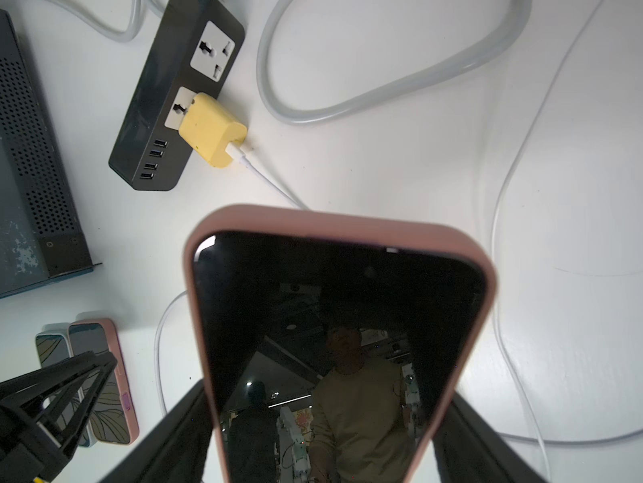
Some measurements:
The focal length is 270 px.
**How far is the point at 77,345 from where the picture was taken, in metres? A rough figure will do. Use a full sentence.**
The camera sees the point at 77,345 at a depth of 0.34 metres.

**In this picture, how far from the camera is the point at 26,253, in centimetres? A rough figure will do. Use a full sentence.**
The camera sees the point at 26,253 at a depth of 30 centimetres.

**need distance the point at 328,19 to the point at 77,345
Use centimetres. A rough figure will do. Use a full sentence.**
Taking depth into account, the point at 328,19 and the point at 77,345 are 44 centimetres apart.

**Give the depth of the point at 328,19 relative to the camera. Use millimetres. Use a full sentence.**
The depth of the point at 328,19 is 213 millimetres.

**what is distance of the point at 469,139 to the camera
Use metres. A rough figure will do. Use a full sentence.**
Seen from the camera, the point at 469,139 lies at a depth of 0.19 metres.

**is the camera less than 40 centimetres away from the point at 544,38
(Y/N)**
Y

